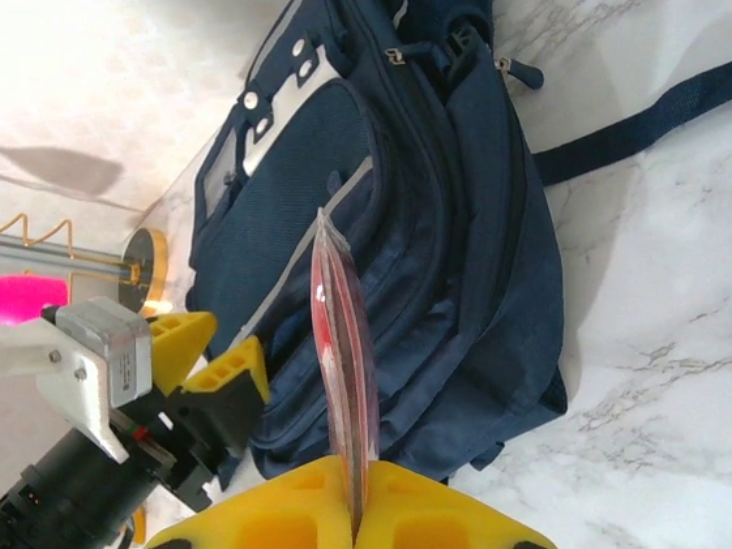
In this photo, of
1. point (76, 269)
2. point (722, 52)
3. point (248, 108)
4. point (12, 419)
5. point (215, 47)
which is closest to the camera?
point (722, 52)

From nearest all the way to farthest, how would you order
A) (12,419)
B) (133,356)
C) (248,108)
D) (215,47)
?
(133,356) → (248,108) → (215,47) → (12,419)

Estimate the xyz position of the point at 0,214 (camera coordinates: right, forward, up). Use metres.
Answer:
(-0.587, 0.804, 0.097)

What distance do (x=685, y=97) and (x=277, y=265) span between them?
0.262 metres

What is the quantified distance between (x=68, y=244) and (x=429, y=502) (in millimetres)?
1013

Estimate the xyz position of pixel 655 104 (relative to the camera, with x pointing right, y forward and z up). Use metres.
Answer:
(0.167, 0.302, 0.098)

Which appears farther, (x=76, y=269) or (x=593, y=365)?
(x=76, y=269)

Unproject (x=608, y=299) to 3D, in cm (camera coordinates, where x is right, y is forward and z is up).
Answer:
(14.2, 30.4, -1.5)

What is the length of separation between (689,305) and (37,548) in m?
0.346

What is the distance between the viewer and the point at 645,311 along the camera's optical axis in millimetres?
288

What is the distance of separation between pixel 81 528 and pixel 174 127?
576mm

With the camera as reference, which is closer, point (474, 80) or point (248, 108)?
point (474, 80)

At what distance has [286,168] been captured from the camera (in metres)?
0.362

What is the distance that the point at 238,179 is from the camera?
0.439 m

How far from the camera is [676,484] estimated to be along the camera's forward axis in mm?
264

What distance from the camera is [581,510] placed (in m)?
0.294

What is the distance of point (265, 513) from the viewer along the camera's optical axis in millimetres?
71

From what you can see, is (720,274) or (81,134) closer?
(720,274)

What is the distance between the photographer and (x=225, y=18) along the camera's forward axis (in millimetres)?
564

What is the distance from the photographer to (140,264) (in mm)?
812

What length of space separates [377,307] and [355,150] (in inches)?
3.67

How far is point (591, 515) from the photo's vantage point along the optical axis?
0.290 meters

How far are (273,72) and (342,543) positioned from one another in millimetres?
439
